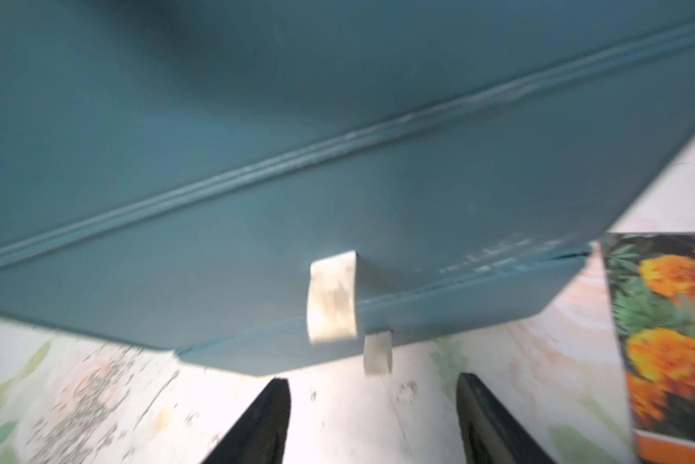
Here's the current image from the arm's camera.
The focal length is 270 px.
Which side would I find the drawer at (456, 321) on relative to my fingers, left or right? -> Right
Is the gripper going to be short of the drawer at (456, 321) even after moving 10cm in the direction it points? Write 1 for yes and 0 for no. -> 0
